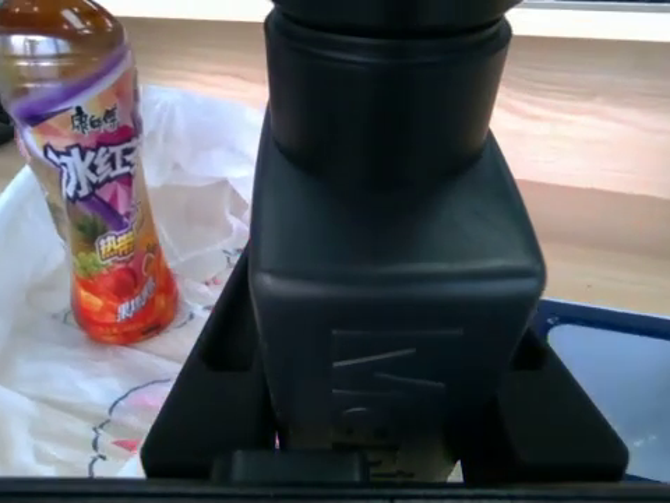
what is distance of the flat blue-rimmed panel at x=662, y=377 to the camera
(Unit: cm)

roughly 19 cm

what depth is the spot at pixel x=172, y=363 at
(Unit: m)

roughly 0.27 m

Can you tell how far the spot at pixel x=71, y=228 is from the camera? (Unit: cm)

roughly 24 cm

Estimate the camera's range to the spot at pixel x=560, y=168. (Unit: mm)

roughly 500 mm

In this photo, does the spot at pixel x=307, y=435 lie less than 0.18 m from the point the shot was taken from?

yes

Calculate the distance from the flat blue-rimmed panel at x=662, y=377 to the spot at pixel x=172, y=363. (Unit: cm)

roughly 24 cm

